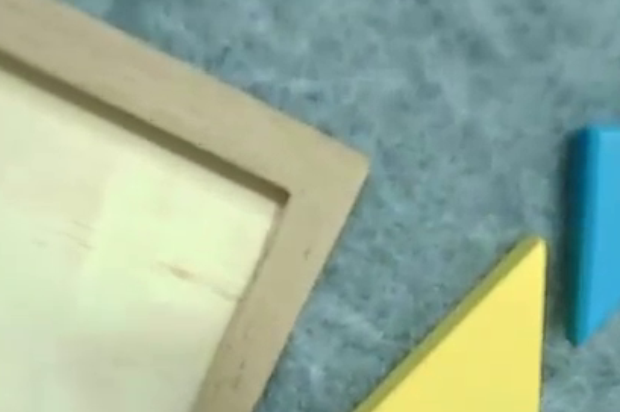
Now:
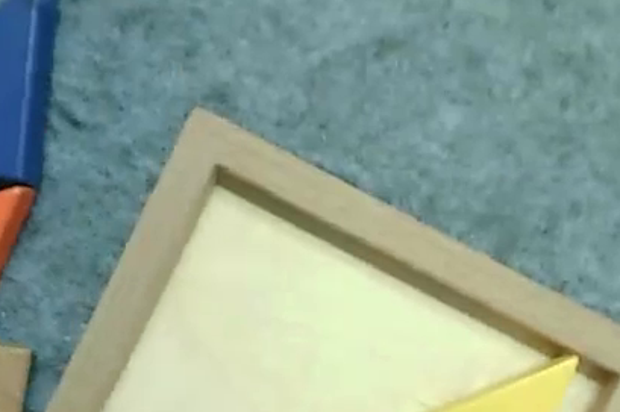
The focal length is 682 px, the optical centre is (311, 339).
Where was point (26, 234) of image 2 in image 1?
out of view
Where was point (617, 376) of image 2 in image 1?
[288, 195]
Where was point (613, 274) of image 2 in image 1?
[292, 35]
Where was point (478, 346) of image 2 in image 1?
[101, 155]
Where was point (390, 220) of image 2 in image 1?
out of view
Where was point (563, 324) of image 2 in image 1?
[202, 119]
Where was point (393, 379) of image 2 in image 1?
out of view
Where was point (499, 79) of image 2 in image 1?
out of view
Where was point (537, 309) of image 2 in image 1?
[162, 96]
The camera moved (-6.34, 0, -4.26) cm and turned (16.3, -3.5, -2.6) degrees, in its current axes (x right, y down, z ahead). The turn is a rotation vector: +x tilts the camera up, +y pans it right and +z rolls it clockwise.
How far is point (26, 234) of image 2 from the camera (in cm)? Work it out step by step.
Same point in image 1: out of view, so can't triangulate
Depth by eye: about 16.3 cm
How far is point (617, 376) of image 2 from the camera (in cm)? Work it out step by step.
Same point in image 1: (288, 195)
Lens distortion: small
Without the rotation = (288, 195) rotated by (-16.3, 3.5, 2.6) degrees = (332, 391)
Disparity in x = 332 - 617 = -285 px
Pixels from centre = 332 - 311 = 21 px
Depth = (focal length * move right - pixels from centre * move ahead) / disparity = (682 * (-6.34) - 21 * (-4.26)) / (-285) = (-4323.88 - (-89.46)) / (-285) = -4234.42 / (-285) = 14.9 cm
